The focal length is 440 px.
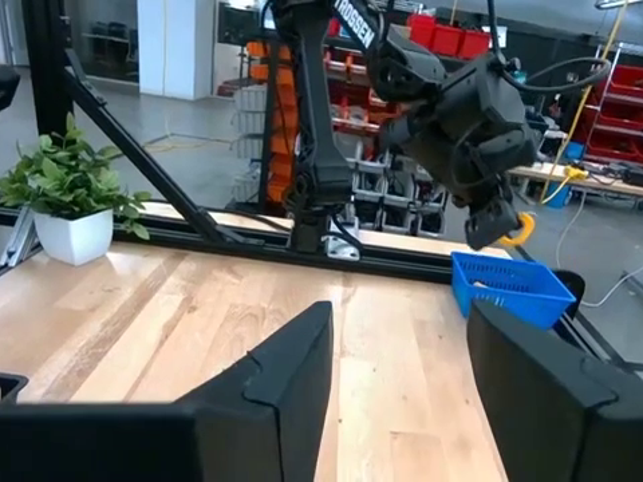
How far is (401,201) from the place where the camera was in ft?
7.442

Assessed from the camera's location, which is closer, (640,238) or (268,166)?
(268,166)

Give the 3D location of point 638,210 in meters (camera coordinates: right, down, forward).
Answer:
(3.475, -0.332, 4.454)

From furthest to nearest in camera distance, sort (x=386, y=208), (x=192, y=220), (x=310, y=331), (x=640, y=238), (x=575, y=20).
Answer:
(x=575, y=20)
(x=640, y=238)
(x=386, y=208)
(x=192, y=220)
(x=310, y=331)

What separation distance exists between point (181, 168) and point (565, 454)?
3606 mm

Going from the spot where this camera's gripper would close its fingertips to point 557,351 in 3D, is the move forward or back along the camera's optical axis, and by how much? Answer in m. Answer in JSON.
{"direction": "back", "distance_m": 0.037}

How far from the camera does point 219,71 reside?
204.04 inches

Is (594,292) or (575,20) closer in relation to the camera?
(594,292)

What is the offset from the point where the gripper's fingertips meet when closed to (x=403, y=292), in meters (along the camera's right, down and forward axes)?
(0.103, 0.057, 0.524)

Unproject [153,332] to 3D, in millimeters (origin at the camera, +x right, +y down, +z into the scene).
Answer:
(-182, 100, 485)

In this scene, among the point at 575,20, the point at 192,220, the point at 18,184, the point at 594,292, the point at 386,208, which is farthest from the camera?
the point at 575,20

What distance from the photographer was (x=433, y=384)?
17.77 inches

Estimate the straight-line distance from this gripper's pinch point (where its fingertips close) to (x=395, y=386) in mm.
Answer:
366

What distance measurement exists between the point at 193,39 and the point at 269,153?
2.844 m

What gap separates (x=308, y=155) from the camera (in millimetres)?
622

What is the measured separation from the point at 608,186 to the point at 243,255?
2099 mm

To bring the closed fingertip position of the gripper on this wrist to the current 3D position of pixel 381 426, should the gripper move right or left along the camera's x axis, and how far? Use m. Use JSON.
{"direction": "right", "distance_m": 0.036}

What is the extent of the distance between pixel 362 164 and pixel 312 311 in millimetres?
2197

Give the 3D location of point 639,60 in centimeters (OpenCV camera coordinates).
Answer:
(313.0, -177.7, 399.2)

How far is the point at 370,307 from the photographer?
23.02 inches

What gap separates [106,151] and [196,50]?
15.597 ft

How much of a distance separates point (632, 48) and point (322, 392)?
5178 millimetres

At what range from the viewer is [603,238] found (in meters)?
3.561

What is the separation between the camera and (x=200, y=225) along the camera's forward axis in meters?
0.663

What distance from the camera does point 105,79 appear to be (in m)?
4.969

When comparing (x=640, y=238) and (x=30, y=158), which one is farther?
(x=640, y=238)

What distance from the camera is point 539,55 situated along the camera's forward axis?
3.954 metres
